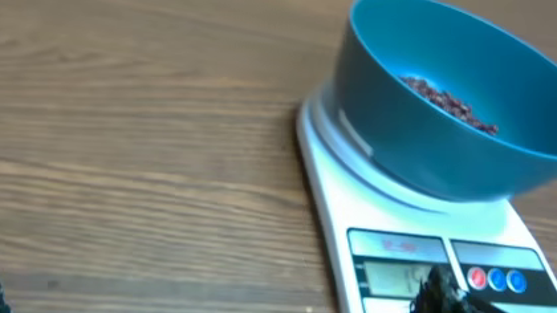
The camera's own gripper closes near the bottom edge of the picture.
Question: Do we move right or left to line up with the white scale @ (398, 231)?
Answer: Right, no doubt.

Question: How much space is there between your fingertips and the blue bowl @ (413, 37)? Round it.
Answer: 31 cm away.

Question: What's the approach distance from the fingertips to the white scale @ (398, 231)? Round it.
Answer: The white scale @ (398, 231) is 14 cm ahead.

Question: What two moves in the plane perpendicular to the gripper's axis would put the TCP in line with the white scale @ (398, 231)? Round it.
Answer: The gripper should go 11 cm right and 9 cm down.

